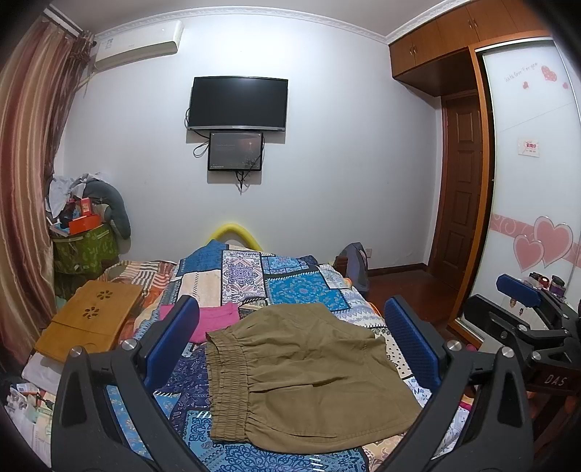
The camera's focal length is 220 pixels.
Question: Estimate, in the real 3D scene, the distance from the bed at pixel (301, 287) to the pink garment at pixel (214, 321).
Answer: My estimate is 334 millimetres.

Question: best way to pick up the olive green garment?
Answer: pinch a fold of the fabric and lift slowly

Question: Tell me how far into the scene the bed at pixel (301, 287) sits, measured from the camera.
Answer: Roughly 794 millimetres.

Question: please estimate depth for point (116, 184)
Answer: It's about 1364 millimetres away.

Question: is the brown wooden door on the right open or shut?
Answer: looks shut

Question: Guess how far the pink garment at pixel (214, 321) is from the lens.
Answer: 608 millimetres, roughly.

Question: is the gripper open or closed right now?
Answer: It's open, with the fingers spread apart.

